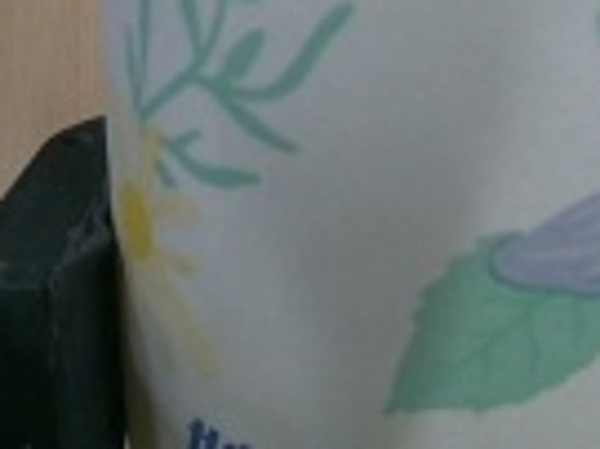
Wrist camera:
For pixel (x=153, y=77) versus pixel (x=2, y=188), closer to the camera is pixel (x=153, y=77).
The distance from the camera to pixel (x=500, y=251) comes out to 5.2 centimeters.
From the lens, pixel (x=531, y=353) is about 5.6 centimeters away.
In camera coordinates, pixel (x=322, y=193) has a depth of 5.2 centimeters.
Along the camera's viewing axis, pixel (x=411, y=406) is 5.8 centimeters out.
In camera coordinates, pixel (x=291, y=371) has a depth of 5.9 centimeters.
The actual distance between pixel (x=2, y=188) and pixel (x=322, y=193) is close to 19.3 centimeters.
